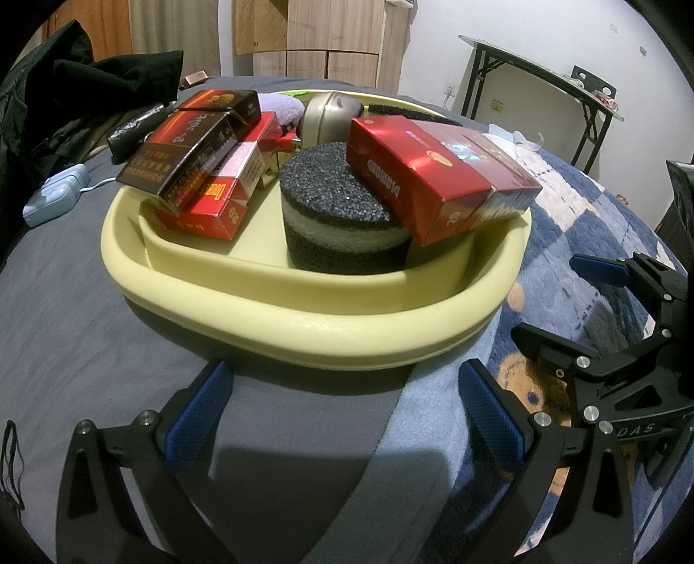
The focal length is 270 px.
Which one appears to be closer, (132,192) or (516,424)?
(516,424)

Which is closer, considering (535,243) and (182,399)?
(182,399)

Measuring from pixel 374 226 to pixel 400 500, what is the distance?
10.2 cm

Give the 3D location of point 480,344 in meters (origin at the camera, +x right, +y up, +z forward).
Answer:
(0.067, -0.028, 0.116)

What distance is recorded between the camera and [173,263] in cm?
10.9

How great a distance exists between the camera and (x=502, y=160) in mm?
106

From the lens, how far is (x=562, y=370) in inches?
3.46

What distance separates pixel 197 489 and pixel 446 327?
118 mm

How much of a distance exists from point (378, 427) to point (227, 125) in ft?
0.562

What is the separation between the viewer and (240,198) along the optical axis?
0.456ft

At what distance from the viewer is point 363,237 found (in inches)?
3.87

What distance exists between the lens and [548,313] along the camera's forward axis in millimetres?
126

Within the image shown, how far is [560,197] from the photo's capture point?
0.193m

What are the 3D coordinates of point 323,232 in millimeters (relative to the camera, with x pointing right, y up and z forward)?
(-7, 21, 101)

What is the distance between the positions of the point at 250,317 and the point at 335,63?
72.34 inches

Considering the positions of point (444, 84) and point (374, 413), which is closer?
point (374, 413)

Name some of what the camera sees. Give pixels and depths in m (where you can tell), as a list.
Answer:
- silver round tin (330, 117): 0.122 m
- pale yellow tray (330, 334): 0.080 m
- red-and-white pack (217, 208): 0.124 m
- round black sponge (338, 208): 0.095 m
- red cigarette pack (434, 174): 0.076 m
- folding table (542, 76)

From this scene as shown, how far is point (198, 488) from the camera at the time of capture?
0.075 m
